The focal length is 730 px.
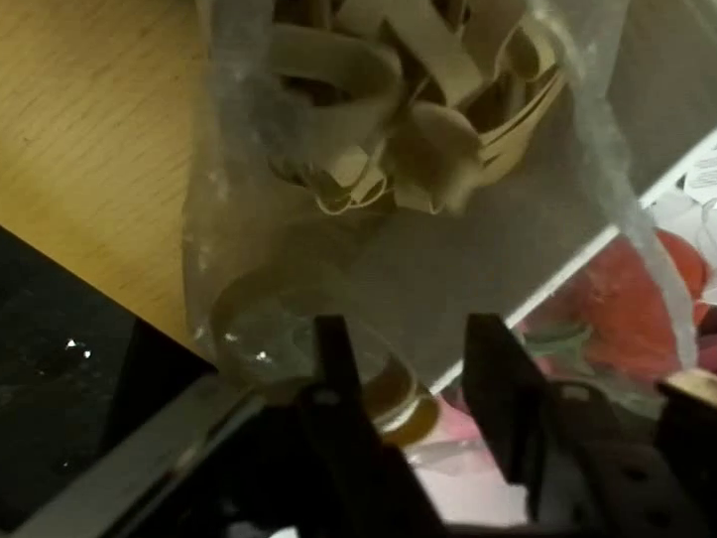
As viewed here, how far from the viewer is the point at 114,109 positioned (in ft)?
1.292

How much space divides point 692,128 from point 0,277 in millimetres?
1579

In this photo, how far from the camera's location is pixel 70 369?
174.2 centimetres

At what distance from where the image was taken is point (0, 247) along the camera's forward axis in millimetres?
1479

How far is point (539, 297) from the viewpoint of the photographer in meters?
0.264

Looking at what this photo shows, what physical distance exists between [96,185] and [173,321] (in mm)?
127

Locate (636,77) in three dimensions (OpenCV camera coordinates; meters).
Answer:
(0.094, -0.065, 0.260)

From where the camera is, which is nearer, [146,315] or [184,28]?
[184,28]

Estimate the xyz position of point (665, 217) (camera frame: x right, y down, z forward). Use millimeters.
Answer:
(175, -29, 439)

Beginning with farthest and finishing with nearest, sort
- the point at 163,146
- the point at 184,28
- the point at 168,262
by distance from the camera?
the point at 168,262, the point at 163,146, the point at 184,28

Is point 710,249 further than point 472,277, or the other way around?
point 710,249

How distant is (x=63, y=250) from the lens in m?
0.471

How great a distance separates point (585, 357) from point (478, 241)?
16.0 centimetres

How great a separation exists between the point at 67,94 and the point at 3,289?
1335 mm

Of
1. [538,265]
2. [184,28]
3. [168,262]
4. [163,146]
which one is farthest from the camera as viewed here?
[168,262]

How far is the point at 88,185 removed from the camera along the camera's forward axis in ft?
1.419

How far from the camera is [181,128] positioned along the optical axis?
403 millimetres

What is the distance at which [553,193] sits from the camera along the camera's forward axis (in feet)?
0.845

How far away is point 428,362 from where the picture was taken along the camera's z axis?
0.295 m

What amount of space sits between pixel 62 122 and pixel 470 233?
25.0 cm

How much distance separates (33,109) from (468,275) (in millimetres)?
265

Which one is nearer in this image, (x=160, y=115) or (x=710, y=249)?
(x=160, y=115)

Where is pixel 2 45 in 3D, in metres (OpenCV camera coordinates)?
(-0.186, -0.117, 0.367)
